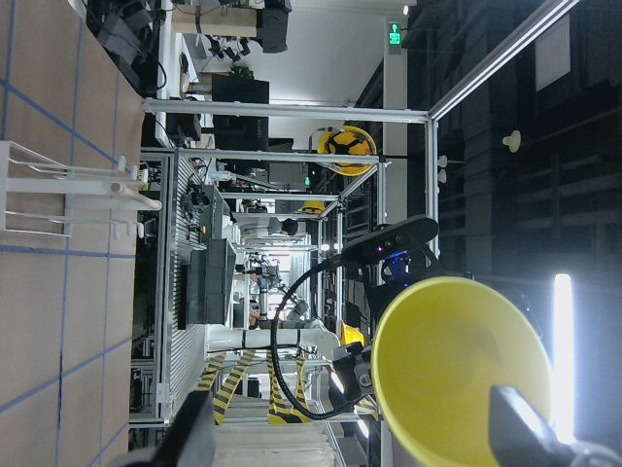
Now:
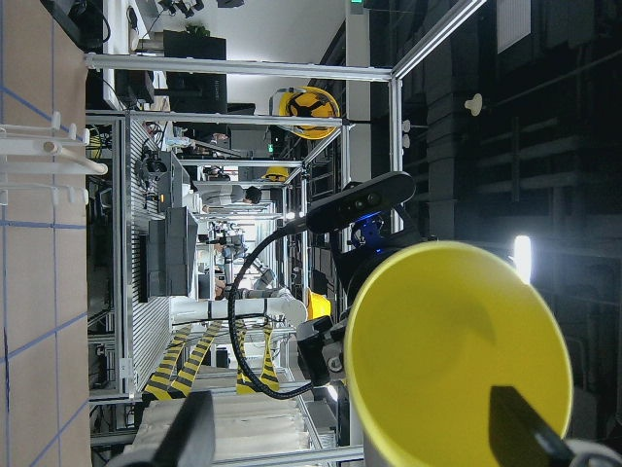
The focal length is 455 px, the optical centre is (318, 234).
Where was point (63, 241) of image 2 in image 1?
[115, 270]
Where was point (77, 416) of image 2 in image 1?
[117, 437]
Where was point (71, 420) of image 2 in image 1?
[112, 441]
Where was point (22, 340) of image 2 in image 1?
[75, 361]
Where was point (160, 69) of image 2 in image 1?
[208, 112]
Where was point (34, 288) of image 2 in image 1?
[88, 313]
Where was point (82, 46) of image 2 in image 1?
[141, 92]
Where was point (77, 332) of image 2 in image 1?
[122, 355]
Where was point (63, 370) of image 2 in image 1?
[108, 391]
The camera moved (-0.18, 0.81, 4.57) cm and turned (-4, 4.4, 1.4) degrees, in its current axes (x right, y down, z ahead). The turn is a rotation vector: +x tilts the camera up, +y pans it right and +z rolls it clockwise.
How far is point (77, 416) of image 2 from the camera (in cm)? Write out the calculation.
Match in image 1: (117, 437)
Lens distortion: small
Without the rotation = (117, 437) rotated by (4, -4.4, -1.4) degrees = (85, 412)
Shift in x = 85 - 77 = 8 px, too small to triangulate
Estimated depth: about 111.4 cm
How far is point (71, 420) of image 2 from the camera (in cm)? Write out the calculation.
Match in image 1: (112, 441)
Lens distortion: small
Without the rotation = (112, 441) rotated by (4, -4.4, -1.4) degrees = (80, 416)
Shift in x = 80 - 71 = 9 px, too small to triangulate
Estimated depth: about 107.5 cm
